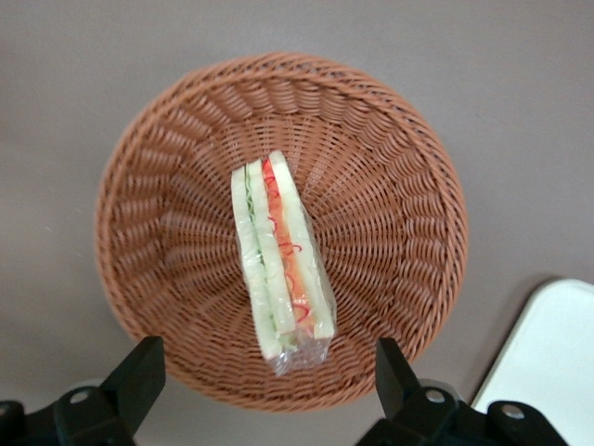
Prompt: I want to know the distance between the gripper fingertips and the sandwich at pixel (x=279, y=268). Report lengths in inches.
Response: 3.0 in.

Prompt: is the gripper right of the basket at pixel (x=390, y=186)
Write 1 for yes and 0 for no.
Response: 0

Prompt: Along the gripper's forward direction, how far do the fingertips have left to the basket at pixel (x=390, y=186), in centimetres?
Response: 16.1 cm.

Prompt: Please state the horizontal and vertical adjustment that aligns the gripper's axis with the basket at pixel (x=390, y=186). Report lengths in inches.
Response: Right 3.6 in; up 2.5 in.

